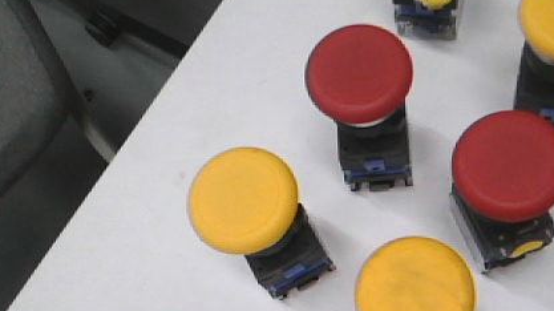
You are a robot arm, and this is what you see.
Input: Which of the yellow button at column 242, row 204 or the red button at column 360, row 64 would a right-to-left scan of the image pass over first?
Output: The red button.
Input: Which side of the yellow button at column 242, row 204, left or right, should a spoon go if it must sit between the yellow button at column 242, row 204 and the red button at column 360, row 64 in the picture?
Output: Right.
